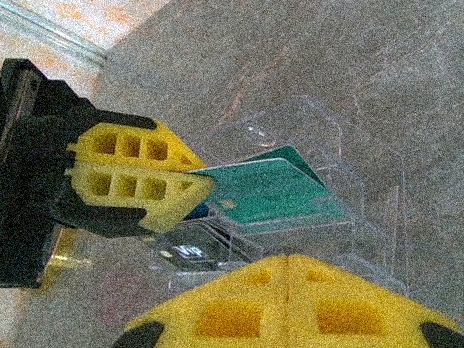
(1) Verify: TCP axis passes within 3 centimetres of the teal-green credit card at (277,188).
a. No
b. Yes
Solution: a
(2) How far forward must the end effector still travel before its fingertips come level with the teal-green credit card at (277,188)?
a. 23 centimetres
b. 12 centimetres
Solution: b
